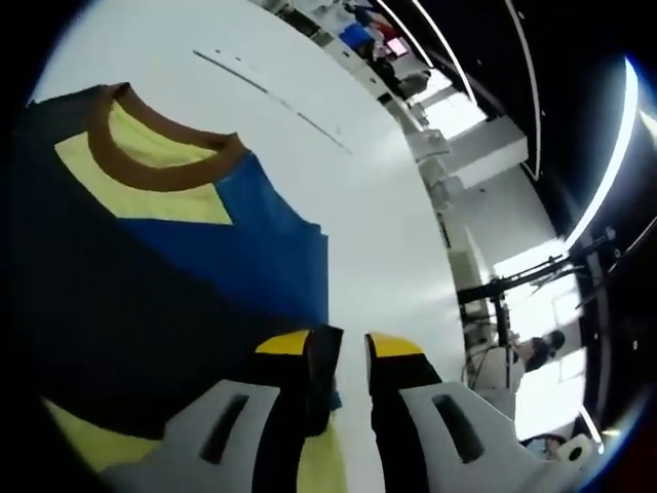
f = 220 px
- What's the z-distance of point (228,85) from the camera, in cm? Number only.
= 17.3
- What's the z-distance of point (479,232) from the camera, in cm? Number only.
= 373.4
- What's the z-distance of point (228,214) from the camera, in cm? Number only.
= 13.3
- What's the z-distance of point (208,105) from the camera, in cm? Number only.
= 14.7
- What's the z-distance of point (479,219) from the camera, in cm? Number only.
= 378.0
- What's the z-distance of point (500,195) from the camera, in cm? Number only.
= 354.4
